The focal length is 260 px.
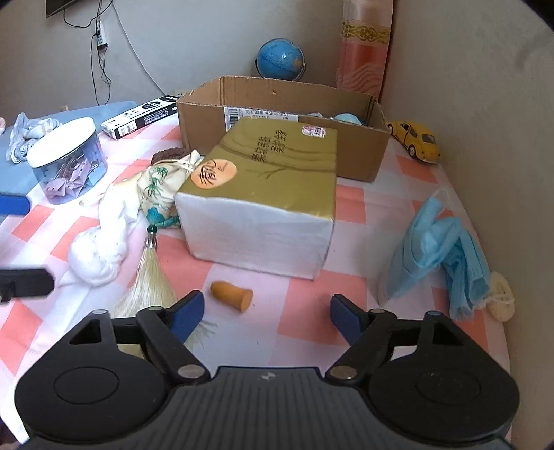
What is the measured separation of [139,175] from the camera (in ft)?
0.703

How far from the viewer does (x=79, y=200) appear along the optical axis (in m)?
0.235

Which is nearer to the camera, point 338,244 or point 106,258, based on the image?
point 106,258

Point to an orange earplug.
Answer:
[232,295]

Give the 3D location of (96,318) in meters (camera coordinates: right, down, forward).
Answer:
(-0.062, 0.029, 0.074)

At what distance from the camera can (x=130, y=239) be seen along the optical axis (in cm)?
19.5

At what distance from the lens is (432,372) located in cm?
4.9

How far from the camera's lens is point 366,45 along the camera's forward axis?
1.912ft

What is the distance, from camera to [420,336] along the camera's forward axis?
66 millimetres

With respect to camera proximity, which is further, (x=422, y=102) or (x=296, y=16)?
(x=296, y=16)

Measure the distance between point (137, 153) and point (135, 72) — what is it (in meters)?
1.297

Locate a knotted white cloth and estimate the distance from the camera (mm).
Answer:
[100,249], 153 mm

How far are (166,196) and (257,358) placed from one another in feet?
0.437

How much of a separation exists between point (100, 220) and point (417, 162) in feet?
1.243

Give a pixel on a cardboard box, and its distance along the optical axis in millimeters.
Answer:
[277, 114], 228 millimeters

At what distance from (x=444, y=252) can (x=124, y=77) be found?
1.683 metres

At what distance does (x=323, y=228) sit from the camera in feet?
0.452

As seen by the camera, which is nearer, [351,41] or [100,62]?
[351,41]

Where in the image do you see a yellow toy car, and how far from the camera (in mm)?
(415, 138), 312 mm

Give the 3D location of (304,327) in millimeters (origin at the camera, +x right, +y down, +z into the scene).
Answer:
(21, 55, 151)

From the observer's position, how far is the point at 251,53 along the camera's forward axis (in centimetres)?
99.9

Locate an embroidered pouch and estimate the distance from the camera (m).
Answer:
(159, 183), 0.189 m

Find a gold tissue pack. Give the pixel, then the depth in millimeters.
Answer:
(266,193), 144 millimeters
